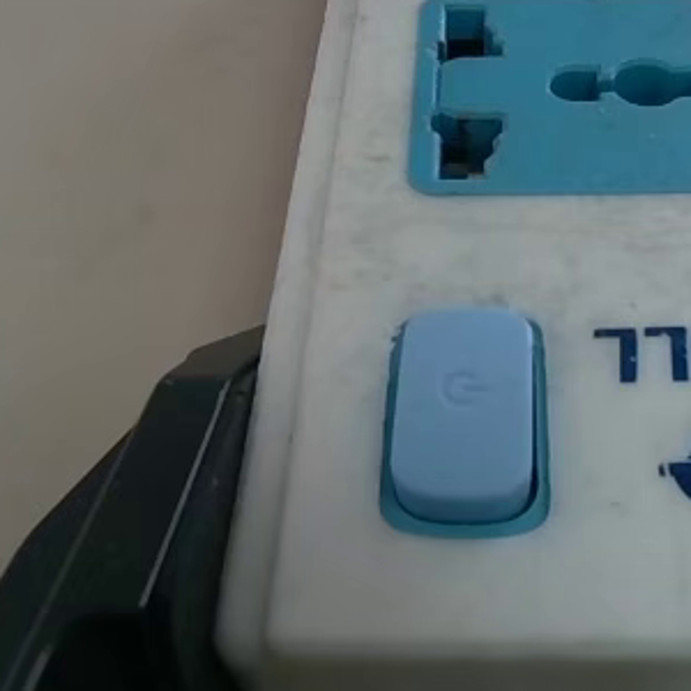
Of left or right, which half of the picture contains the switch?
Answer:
Right.
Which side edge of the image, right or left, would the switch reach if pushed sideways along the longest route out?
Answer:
Left.
